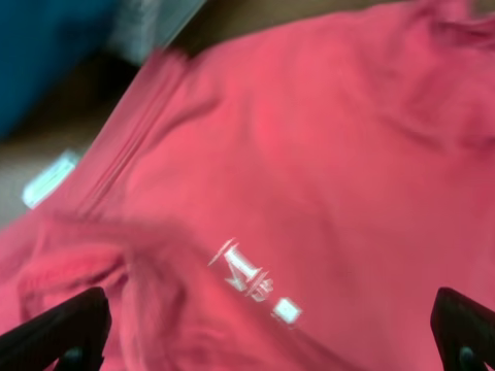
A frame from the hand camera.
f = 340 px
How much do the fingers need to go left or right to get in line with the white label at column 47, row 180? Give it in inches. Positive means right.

-5.1

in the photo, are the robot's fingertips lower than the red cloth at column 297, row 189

yes

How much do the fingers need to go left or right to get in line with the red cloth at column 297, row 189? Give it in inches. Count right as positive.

+0.7

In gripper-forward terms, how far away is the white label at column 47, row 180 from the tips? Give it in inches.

4.0

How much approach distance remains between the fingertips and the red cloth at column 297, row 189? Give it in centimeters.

13.7

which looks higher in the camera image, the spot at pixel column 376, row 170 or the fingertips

the spot at pixel column 376, row 170

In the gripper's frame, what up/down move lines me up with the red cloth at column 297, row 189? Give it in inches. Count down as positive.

+1.2

